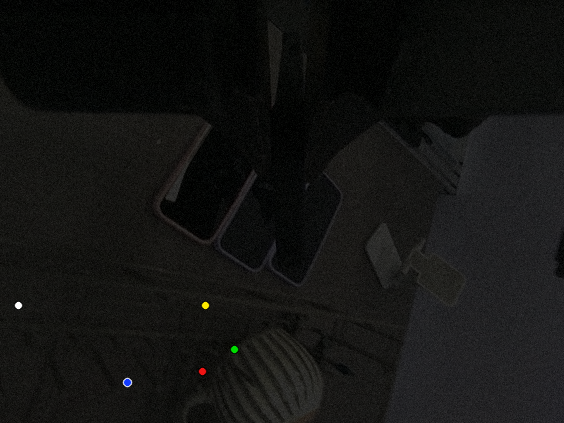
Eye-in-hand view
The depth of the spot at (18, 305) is 26 cm.
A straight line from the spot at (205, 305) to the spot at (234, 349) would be 8 cm long.
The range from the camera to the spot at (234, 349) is 31 cm.
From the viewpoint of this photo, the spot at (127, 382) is 32 cm away.
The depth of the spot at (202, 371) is 37 cm.
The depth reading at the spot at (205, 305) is 37 cm.
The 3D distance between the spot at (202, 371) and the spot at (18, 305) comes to 19 cm.
